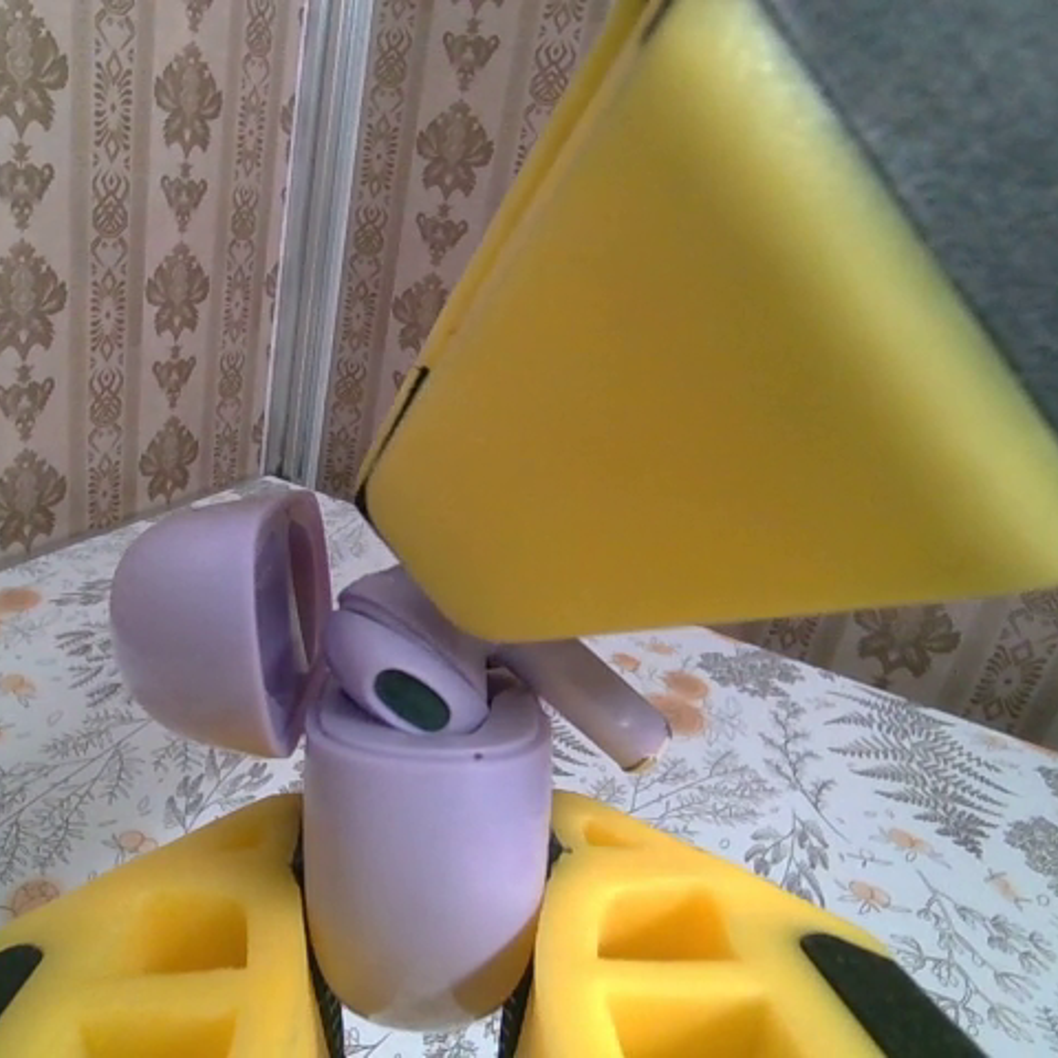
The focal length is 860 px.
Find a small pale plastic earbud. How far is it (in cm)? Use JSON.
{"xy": [402, 662], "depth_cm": 6.6}
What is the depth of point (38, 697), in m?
0.429
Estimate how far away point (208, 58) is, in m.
0.613
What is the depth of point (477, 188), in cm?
68.9
